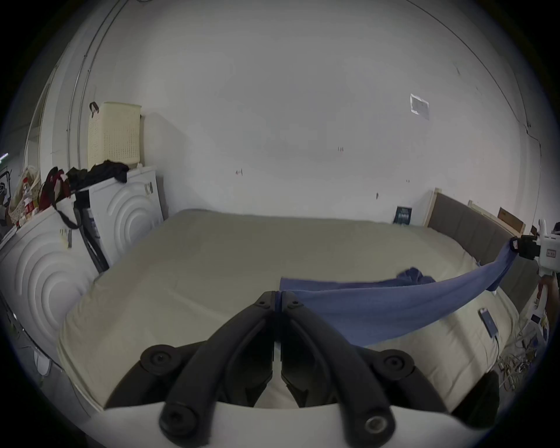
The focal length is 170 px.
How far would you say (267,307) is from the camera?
0.287ft

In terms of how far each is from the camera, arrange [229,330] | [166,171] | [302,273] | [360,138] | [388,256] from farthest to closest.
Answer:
[166,171] → [360,138] → [388,256] → [302,273] → [229,330]

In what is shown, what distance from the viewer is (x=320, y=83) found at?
767mm

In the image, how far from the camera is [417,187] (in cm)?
102.0

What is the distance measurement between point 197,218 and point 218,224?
173 millimetres

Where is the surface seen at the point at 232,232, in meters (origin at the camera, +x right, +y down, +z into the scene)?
(-0.245, 0.037, 0.821)

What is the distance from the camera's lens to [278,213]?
1143mm

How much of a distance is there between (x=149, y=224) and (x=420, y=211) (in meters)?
2.103

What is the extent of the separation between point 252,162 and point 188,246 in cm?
64.5

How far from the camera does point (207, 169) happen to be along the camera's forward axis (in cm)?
102.2

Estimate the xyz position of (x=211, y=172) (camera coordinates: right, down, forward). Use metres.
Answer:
(-0.465, -0.357, 1.030)

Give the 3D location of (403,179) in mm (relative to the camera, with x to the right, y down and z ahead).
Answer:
(939, -345, 1005)

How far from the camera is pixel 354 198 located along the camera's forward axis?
3.559 ft

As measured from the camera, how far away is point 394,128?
85.1 cm

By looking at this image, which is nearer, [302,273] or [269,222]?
[302,273]

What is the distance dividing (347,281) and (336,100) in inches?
40.52

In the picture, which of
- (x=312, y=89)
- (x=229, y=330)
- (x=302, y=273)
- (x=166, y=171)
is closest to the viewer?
(x=229, y=330)

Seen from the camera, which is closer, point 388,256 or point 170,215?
point 388,256

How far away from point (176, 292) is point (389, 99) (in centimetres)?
156.8

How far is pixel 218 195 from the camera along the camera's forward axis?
109.9 centimetres

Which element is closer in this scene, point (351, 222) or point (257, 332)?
point (257, 332)

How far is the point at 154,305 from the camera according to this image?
36.0cm

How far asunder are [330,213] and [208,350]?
115.9cm
